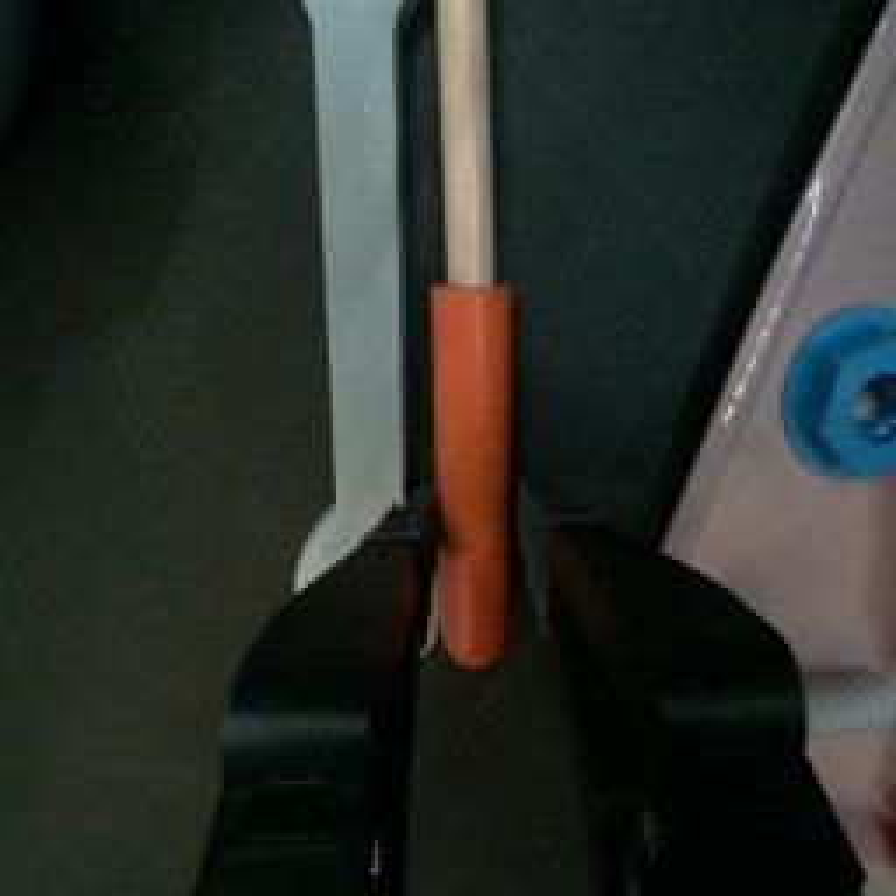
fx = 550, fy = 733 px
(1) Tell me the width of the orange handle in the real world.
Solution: 1.9 cm
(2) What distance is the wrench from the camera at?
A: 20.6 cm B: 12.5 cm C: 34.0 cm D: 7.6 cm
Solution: B
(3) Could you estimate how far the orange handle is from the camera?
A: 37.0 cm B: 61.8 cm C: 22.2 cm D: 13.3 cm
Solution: D
